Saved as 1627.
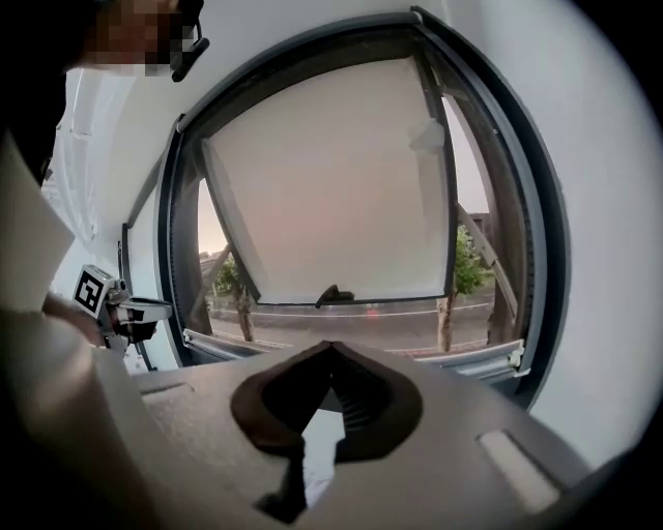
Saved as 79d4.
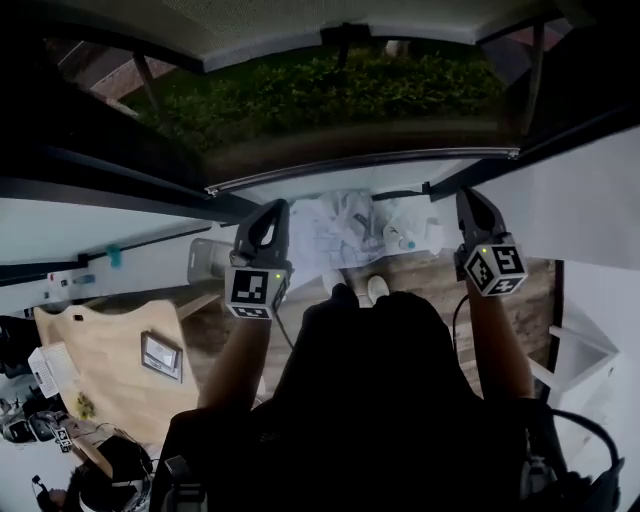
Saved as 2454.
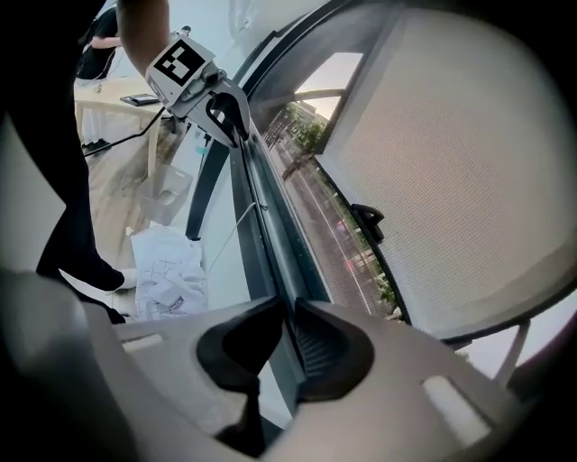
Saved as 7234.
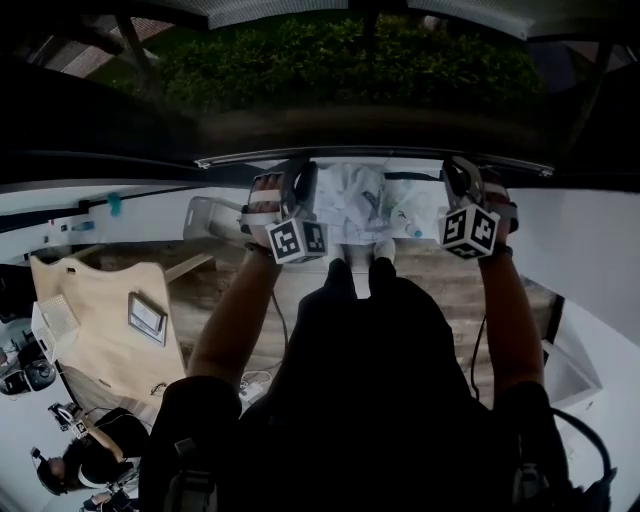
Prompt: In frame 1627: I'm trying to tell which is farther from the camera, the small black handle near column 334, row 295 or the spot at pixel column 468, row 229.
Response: the small black handle near column 334, row 295

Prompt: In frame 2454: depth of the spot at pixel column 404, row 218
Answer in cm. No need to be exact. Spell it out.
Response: thirty centimetres

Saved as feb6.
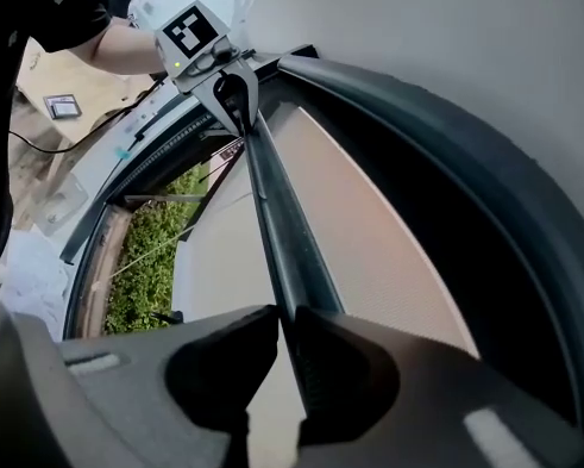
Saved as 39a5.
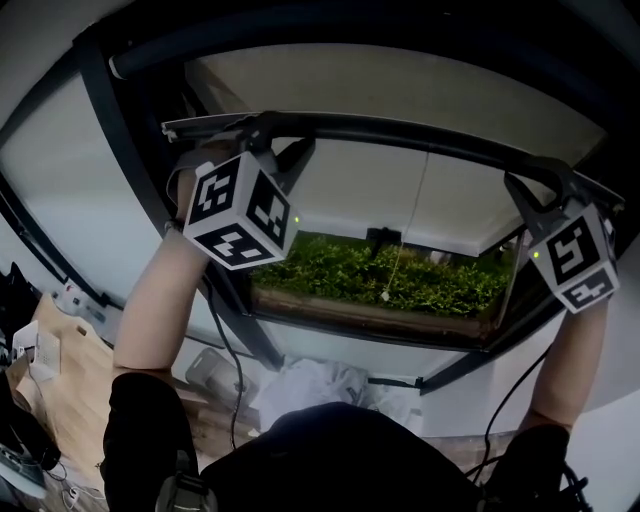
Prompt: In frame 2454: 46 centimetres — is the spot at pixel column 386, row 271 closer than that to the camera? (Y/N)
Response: Y

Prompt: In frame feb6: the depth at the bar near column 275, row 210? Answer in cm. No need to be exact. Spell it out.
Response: fourteen centimetres

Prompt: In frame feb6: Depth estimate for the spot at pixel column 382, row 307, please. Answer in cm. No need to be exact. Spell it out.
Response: nineteen centimetres

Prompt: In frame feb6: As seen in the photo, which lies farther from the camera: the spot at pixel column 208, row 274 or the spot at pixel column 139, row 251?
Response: the spot at pixel column 139, row 251

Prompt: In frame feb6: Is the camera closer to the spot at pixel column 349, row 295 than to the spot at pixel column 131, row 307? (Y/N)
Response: Y

